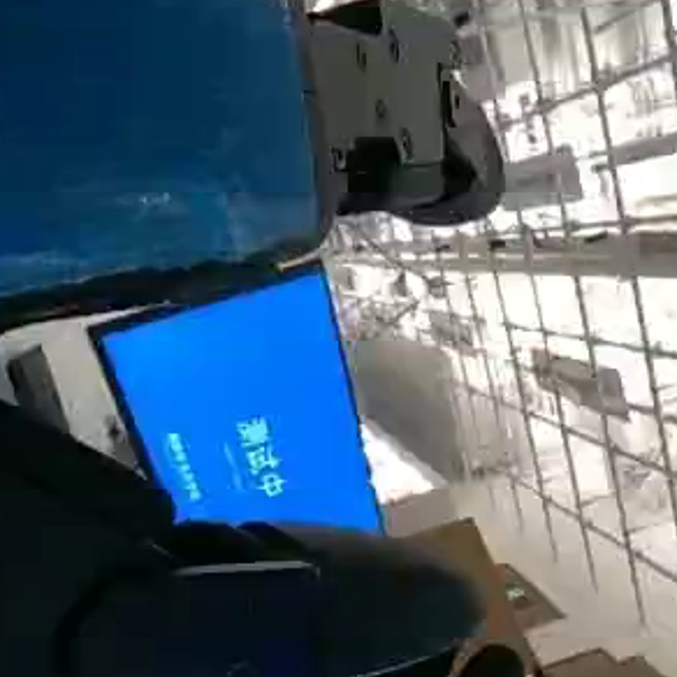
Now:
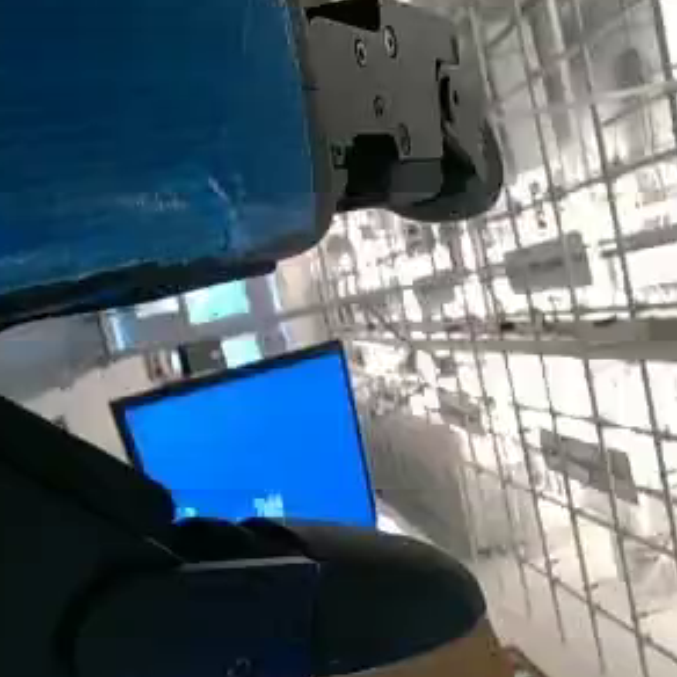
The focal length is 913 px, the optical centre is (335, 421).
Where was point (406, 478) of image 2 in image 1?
[396, 399]
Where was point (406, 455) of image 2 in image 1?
[397, 376]
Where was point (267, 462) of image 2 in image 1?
[251, 386]
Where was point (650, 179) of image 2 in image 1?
[642, 88]
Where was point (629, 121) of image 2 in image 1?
[620, 27]
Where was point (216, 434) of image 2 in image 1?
[198, 359]
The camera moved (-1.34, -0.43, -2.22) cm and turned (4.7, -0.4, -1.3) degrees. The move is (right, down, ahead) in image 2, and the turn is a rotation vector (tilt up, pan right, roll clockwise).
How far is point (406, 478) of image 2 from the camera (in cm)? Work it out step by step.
Same point in image 1: (396, 399)
Lens distortion: small
Without the rotation = (396, 399) rotated by (-4.7, 0.4, 1.3) degrees = (402, 475)
Disparity in x = 402 - 406 = -4 px, too small to triangulate
Estimated depth: about 641.3 cm
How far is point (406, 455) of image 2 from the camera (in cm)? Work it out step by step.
Same point in image 1: (397, 376)
Lens distortion: small
Without the rotation = (397, 376) rotated by (-4.7, 0.4, 1.3) degrees = (404, 452)
Disparity in y = 452 - 455 = -3 px, too small to triangulate
Estimated depth: about 642.7 cm
